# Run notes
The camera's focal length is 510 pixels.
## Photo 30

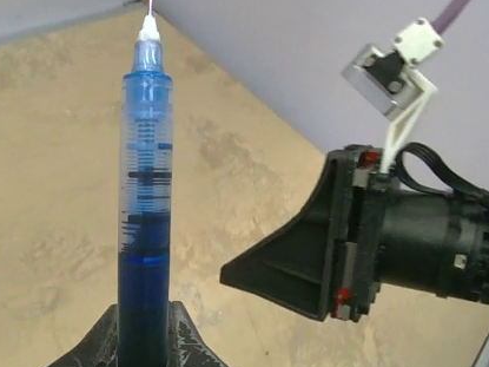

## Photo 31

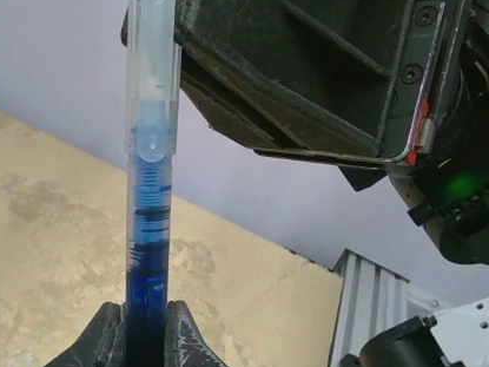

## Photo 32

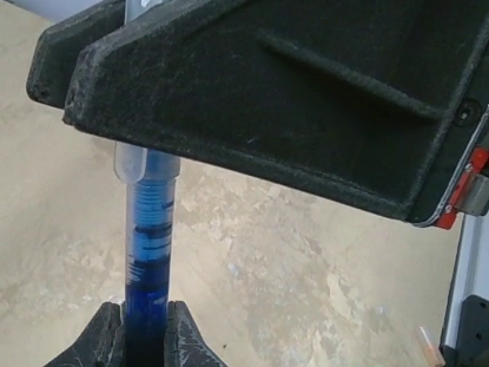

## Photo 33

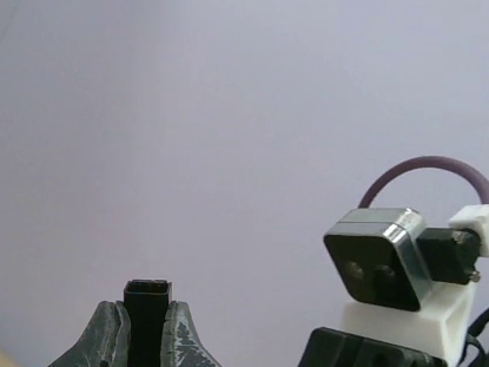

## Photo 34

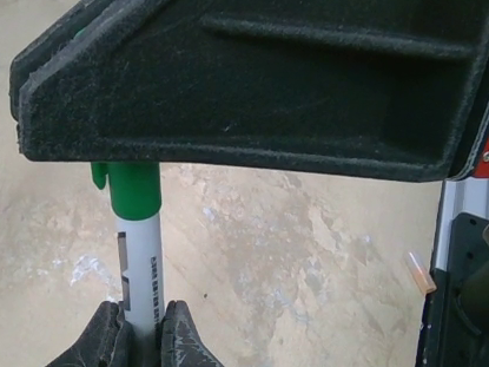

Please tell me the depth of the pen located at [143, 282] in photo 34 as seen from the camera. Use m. around 0.114 metres
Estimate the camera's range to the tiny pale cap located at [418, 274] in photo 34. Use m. around 0.475 metres
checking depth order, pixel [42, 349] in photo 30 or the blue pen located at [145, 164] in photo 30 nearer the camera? the blue pen located at [145, 164] in photo 30
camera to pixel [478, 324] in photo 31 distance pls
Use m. around 0.420 metres
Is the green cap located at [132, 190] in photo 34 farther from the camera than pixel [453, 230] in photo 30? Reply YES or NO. NO
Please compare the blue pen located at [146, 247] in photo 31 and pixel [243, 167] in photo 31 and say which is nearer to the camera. the blue pen located at [146, 247] in photo 31
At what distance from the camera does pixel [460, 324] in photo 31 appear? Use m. around 0.427 metres
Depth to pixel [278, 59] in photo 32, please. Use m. around 0.099 metres
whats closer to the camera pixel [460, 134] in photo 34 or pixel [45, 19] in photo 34 pixel [460, 134] in photo 34
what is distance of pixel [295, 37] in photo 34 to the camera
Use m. around 0.093 metres
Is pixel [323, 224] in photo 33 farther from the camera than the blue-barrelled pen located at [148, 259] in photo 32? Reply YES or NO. YES
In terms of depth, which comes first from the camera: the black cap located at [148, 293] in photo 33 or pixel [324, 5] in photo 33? the black cap located at [148, 293] in photo 33
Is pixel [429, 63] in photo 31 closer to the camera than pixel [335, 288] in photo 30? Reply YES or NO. YES
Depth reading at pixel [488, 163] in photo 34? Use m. around 0.104 metres
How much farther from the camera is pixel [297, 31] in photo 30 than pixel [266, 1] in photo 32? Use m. 0.677 metres
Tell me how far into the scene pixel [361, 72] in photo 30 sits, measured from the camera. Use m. around 0.289 metres
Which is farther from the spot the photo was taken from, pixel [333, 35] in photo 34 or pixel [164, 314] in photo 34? pixel [164, 314] in photo 34
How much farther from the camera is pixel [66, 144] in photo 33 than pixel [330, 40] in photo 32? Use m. 0.637 metres
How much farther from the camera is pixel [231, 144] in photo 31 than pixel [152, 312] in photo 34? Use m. 0.599 metres
